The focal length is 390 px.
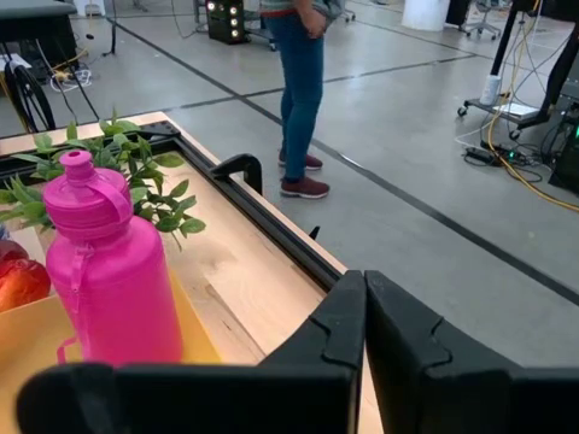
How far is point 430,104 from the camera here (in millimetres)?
3389

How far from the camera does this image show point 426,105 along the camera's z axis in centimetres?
336.0

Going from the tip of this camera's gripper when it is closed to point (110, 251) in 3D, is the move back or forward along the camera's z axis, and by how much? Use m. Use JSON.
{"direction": "forward", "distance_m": 0.157}

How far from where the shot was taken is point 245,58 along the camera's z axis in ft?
14.210

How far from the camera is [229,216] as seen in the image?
0.542 metres

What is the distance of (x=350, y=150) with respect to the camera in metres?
2.634

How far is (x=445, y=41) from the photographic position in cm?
521.1

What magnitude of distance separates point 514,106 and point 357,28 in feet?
10.720

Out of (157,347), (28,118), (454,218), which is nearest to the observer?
(157,347)

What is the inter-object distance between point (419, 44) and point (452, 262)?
4289 mm

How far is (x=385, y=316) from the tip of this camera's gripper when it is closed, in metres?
0.031

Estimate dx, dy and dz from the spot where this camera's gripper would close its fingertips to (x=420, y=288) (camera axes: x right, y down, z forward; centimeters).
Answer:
(53.1, 28.3, 149.5)

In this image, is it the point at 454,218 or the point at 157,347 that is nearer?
the point at 157,347

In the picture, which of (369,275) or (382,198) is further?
(382,198)

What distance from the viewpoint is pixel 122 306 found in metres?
0.276

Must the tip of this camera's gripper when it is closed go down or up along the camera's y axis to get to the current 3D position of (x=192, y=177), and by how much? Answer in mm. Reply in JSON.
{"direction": "up", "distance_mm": 79}

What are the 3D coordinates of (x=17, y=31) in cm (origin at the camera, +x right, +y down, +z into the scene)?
(-58.8, -40.3, 90.5)

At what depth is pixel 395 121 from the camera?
306.4cm

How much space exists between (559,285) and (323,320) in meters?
1.972

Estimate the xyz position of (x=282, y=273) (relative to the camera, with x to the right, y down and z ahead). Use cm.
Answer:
(-0.7, 6.5, 45.5)

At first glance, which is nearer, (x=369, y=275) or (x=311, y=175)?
(x=369, y=275)

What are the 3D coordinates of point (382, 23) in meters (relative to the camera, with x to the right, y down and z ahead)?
(1.430, -2.954, 5.843)

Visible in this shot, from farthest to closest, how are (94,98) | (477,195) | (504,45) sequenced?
(94,98) → (504,45) → (477,195)

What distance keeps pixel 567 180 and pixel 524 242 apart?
779mm

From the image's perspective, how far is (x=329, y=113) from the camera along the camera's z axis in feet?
10.325

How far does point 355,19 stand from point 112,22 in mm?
3362

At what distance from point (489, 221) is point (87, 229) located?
6.935 ft
